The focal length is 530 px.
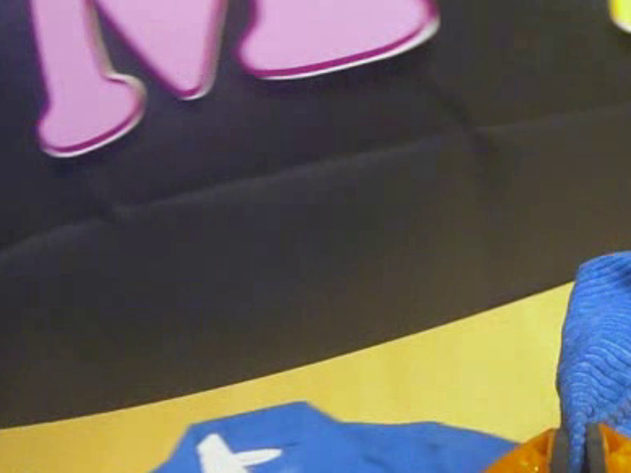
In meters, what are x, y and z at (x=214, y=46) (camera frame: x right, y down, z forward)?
(-0.094, -0.162, 0.387)

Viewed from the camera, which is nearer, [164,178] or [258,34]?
[258,34]

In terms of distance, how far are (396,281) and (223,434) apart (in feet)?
0.873

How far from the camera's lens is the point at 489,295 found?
521 mm

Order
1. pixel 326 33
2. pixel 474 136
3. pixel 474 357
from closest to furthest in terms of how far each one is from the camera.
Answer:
pixel 326 33
pixel 474 136
pixel 474 357

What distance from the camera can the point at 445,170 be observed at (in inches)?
17.34

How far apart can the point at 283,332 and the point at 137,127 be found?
0.274m

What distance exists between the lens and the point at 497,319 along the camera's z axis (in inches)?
20.12

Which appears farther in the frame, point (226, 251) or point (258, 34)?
point (226, 251)

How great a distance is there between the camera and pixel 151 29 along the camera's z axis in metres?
0.381

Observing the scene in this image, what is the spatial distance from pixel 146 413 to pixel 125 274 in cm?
22.1

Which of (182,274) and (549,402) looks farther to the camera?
(182,274)

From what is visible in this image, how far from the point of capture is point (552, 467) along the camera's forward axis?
0.341 ft

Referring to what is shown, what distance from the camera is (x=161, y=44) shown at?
0.387 meters

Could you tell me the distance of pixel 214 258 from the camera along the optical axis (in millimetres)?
498

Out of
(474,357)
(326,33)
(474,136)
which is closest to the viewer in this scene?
(326,33)

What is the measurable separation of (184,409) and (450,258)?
381 mm

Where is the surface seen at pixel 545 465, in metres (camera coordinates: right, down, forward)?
(0.050, 0.064, 0.106)

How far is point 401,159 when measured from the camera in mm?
437

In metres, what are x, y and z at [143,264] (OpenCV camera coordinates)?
(-0.179, 0.030, 0.505)

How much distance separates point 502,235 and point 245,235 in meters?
0.247

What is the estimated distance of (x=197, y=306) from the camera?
531 millimetres

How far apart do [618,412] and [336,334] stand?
42.7 cm
